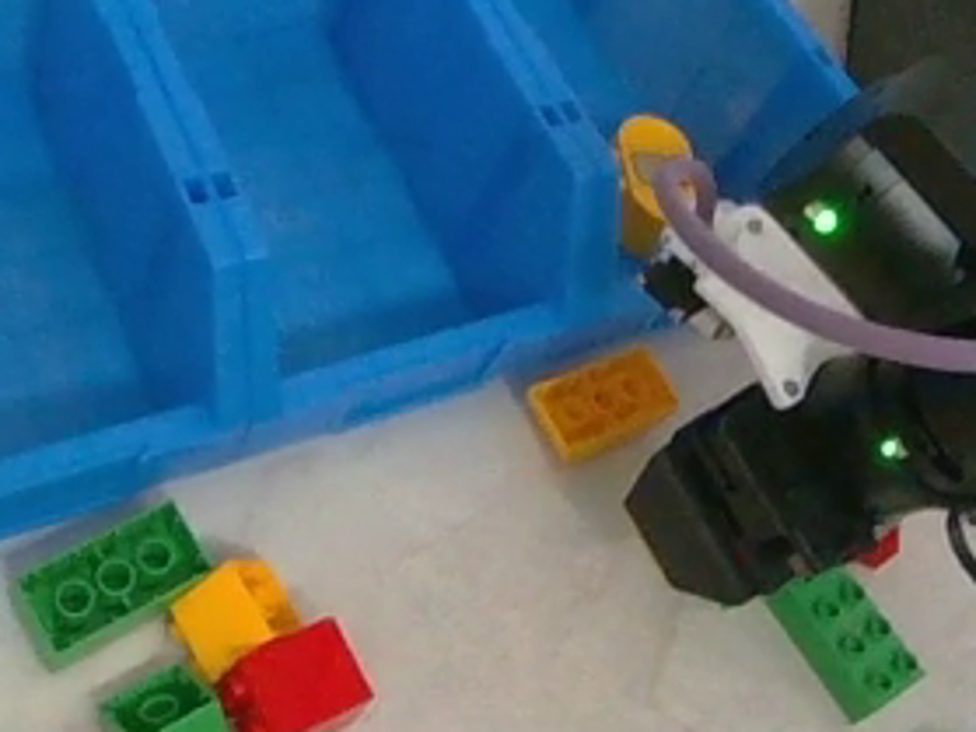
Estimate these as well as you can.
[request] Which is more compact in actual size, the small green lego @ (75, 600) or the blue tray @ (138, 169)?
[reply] The small green lego.
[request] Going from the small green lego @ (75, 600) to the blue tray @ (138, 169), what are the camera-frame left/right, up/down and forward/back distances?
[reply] 1.7 centimetres to the right, then 15.1 centimetres up, then 3.4 centimetres forward.
